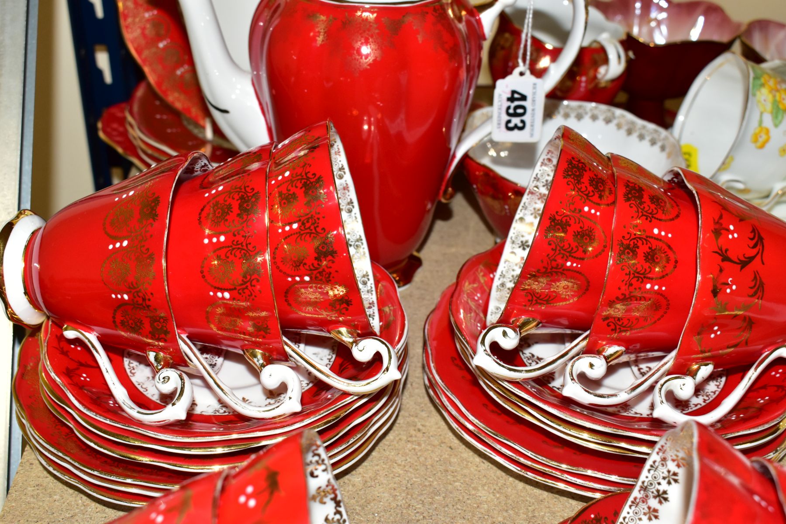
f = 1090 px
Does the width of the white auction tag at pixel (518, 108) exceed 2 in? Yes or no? no
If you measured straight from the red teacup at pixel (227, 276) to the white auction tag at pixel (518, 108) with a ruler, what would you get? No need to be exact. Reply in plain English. About 7 in.
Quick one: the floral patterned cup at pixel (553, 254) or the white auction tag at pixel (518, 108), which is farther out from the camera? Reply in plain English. The white auction tag is further away.
